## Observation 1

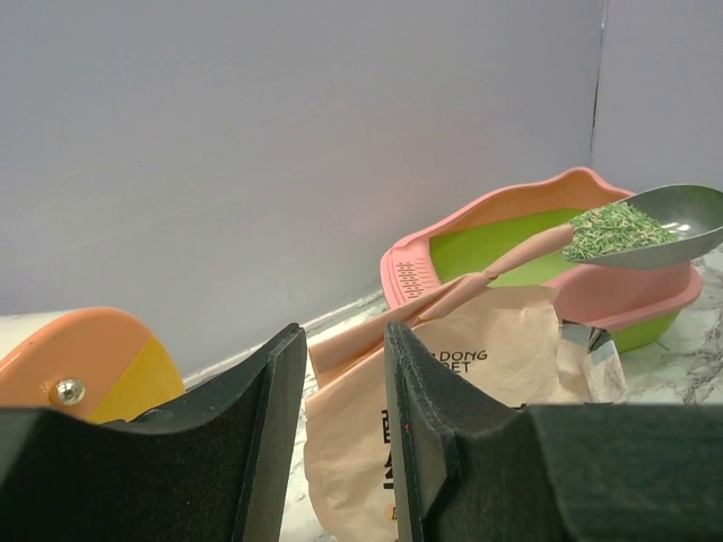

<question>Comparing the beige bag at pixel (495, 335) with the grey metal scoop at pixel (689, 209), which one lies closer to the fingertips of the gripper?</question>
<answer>beige bag</answer>
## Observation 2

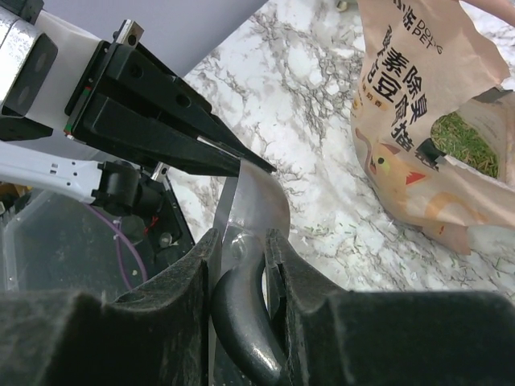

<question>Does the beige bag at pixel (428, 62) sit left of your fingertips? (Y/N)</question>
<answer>N.</answer>
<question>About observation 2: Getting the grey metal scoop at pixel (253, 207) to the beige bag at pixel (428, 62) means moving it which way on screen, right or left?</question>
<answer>right</answer>
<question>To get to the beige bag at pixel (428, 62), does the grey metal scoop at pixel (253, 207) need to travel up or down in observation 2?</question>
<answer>up</answer>
